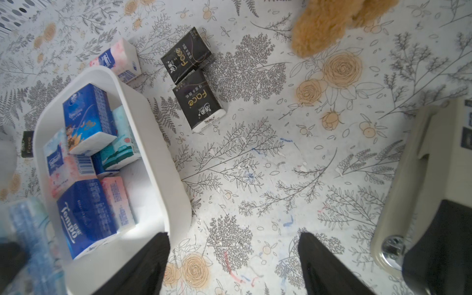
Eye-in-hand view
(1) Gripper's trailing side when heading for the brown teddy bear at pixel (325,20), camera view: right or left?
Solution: left
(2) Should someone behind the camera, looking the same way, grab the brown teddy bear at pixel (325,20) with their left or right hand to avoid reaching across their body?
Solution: right
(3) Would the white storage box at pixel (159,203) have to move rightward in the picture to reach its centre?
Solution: yes
